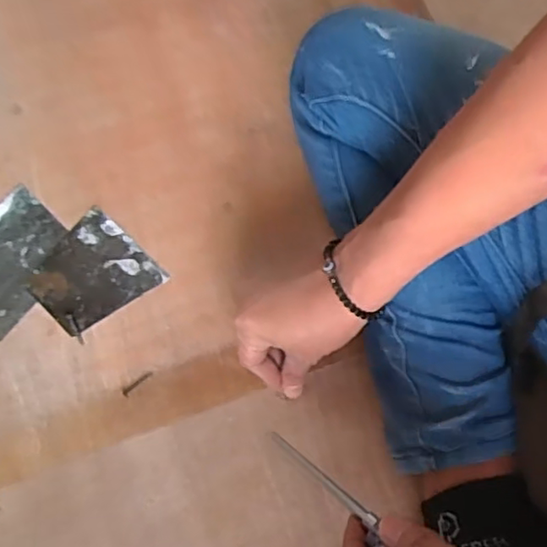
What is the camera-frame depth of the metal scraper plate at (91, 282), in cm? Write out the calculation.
Edge pixels: (52, 317), (134, 240)
True size across the line of sight: about 10.3 cm
Size in the image = sqrt((134 - 52)^2 + (317 - 240)^2) = 112 px
Focal length: about 610 px
Depth = focal length * true size / size in the image = 610 * 10.3 / 112 = 56.1 cm
